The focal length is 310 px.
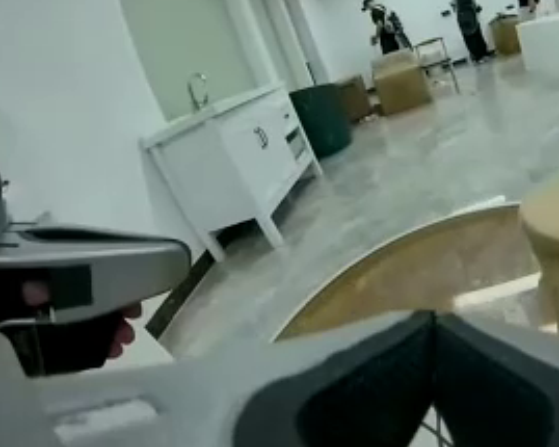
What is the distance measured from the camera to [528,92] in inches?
78.68

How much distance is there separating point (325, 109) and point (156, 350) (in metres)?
2.254

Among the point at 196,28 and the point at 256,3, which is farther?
the point at 256,3

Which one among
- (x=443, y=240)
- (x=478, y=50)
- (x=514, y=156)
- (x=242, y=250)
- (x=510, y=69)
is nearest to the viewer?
(x=443, y=240)

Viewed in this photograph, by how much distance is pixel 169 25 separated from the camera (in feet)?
7.534

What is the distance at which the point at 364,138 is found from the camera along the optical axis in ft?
9.941

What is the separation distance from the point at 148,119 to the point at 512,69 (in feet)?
13.229

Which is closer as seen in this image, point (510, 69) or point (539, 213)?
point (539, 213)

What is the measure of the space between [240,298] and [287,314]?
0.383 meters

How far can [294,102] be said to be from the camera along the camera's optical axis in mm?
2660

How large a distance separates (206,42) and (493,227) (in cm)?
294.3

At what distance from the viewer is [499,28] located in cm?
380.2

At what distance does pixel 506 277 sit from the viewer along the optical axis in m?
0.403

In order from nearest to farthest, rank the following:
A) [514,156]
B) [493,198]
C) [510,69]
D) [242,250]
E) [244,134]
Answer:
[493,198]
[514,156]
[244,134]
[242,250]
[510,69]

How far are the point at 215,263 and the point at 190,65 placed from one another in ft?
4.967

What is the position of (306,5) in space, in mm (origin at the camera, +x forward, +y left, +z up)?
(4423, -168, 3412)

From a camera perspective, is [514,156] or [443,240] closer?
[443,240]

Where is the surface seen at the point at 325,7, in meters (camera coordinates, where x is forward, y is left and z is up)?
(5.027, -0.539, 3.904)

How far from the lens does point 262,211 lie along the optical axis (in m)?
1.824

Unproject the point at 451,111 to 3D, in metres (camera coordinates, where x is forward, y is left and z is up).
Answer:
(2.506, -1.553, 1.044)

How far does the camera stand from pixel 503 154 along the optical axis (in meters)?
1.413

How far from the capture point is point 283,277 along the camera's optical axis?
1584 mm

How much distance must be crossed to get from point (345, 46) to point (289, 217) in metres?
4.472
